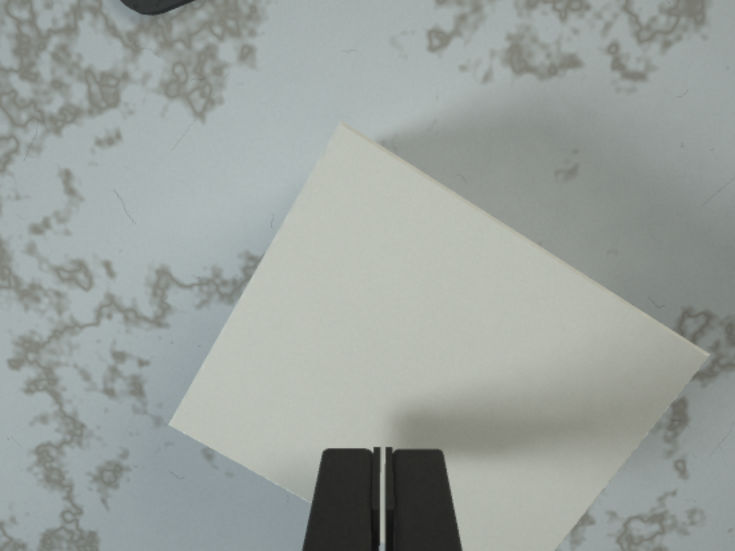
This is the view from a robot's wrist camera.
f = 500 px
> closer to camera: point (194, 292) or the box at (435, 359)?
the box at (435, 359)
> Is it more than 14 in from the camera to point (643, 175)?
no
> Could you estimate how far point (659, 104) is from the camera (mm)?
163 mm
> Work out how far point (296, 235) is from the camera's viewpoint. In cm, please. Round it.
11 cm
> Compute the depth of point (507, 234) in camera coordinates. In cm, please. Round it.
11 cm
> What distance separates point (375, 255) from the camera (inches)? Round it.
4 in
